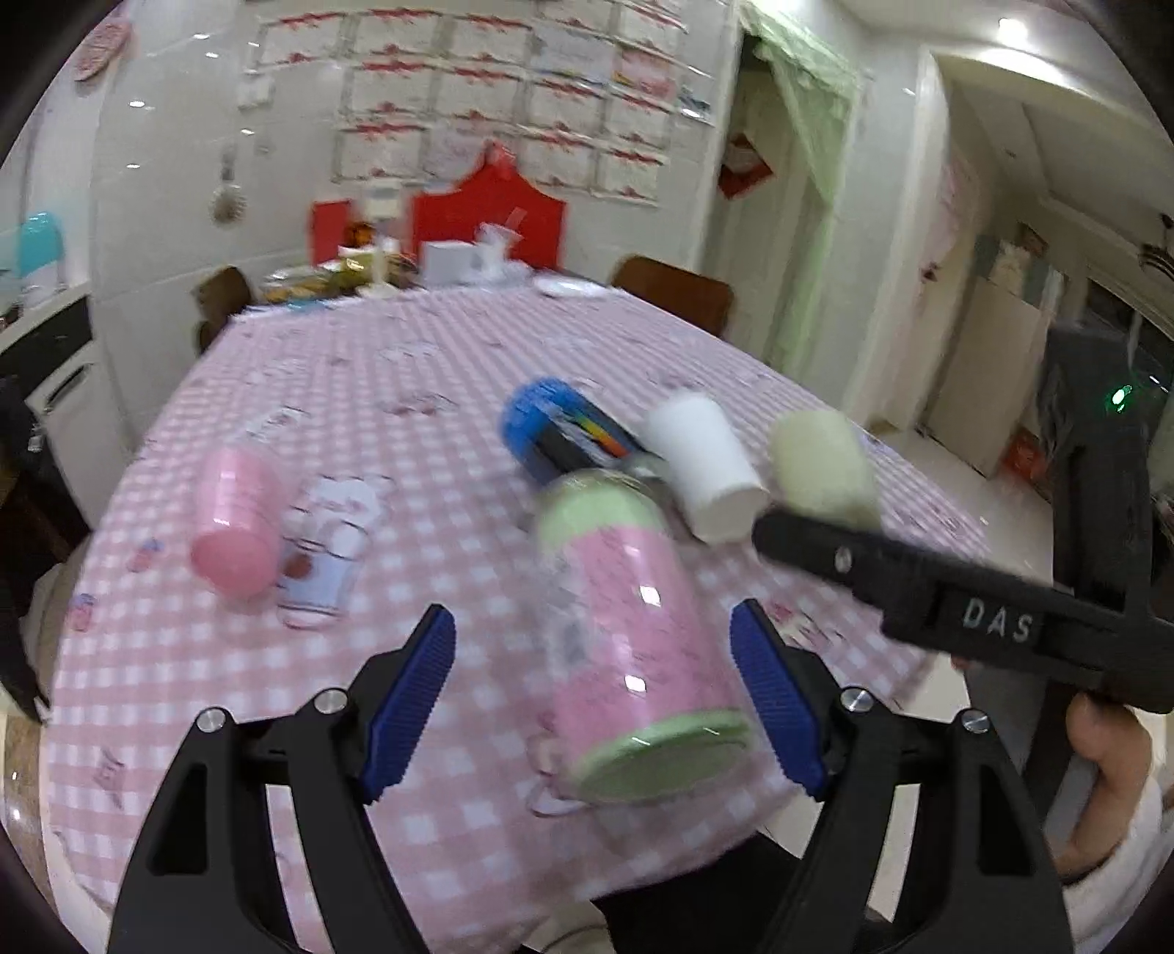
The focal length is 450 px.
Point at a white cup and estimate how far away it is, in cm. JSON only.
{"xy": [709, 467], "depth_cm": 26.8}
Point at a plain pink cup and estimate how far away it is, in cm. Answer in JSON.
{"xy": [232, 522], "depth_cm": 16.5}
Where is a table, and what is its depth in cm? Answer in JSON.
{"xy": [367, 382], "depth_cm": 41.1}
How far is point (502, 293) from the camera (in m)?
0.801
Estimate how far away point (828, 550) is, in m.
0.112
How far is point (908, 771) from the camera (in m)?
0.054
